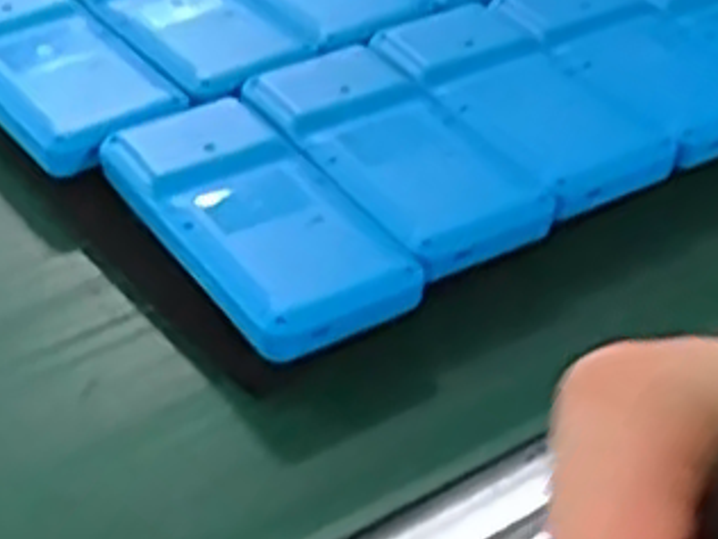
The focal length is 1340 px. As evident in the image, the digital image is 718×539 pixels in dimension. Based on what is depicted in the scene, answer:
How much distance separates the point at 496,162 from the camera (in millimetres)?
559

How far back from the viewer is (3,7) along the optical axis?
2.001 ft

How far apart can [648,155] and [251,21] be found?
0.648ft

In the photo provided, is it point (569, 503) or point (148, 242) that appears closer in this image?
point (569, 503)

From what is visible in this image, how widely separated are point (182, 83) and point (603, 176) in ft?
0.611

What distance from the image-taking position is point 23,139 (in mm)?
558

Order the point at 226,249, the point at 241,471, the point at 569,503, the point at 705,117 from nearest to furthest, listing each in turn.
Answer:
1. the point at 569,503
2. the point at 241,471
3. the point at 226,249
4. the point at 705,117

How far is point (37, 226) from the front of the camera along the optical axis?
535 mm

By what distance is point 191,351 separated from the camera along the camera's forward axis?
48.7 cm

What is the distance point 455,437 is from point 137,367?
0.385 ft

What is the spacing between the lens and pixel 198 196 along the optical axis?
20.26 inches

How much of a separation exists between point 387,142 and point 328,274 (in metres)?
0.090

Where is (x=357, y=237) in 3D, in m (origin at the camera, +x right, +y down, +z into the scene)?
(-0.001, -0.012, 0.508)

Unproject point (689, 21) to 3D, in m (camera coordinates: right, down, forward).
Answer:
(0.159, -0.119, 0.656)

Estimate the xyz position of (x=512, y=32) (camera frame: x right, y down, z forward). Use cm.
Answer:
(7.2, -11.1, 63.7)

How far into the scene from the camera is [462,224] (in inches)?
20.50

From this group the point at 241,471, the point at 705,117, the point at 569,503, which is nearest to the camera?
the point at 569,503

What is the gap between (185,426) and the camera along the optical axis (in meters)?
0.463

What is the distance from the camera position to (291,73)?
597 millimetres

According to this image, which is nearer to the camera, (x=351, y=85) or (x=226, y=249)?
(x=226, y=249)

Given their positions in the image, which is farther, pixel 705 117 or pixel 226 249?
pixel 705 117

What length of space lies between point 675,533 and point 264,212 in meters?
0.386

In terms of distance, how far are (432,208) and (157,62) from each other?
15.5cm
